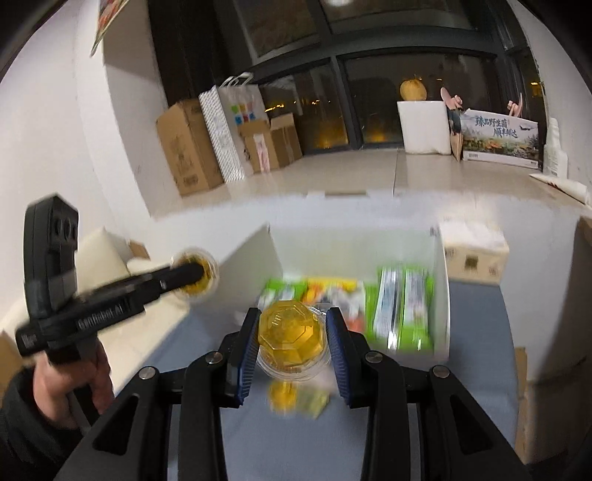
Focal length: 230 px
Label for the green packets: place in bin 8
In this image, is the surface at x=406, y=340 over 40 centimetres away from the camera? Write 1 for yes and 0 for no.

0

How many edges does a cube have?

A cube has twelve edges.

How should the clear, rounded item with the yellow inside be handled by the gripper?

Hold it gently and evenly from both sides so that it doesn't get crushed or slip out.

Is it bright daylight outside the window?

No, it is dark outside the window.

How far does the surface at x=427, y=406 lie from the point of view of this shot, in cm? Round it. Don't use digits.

Five centimetres.

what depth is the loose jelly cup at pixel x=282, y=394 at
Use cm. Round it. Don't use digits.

Twenty-two centimetres.

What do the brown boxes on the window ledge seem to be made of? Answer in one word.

Cardboard

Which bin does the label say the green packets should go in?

Bin 8

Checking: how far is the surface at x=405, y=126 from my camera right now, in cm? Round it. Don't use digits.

Fifty-seven centimetres.

